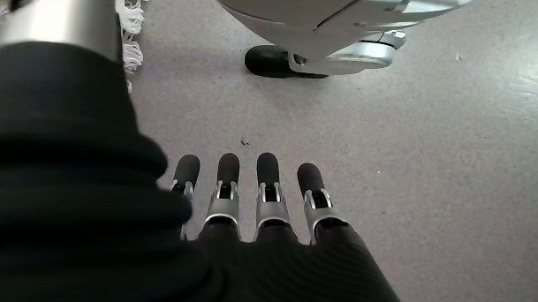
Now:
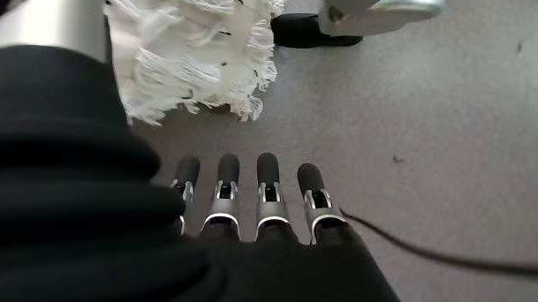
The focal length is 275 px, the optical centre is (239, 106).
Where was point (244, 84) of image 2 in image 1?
hidden
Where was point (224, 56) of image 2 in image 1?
hidden
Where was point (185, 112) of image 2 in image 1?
hidden
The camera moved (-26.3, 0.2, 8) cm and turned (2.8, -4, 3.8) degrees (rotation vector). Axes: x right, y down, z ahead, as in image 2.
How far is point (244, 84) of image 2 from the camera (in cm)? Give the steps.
Same point in image 1: hidden, so can't triangulate
Estimated depth: about 48.3 cm
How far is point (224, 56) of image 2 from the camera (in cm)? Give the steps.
Same point in image 1: hidden, so can't triangulate
Estimated depth: about 38.1 cm
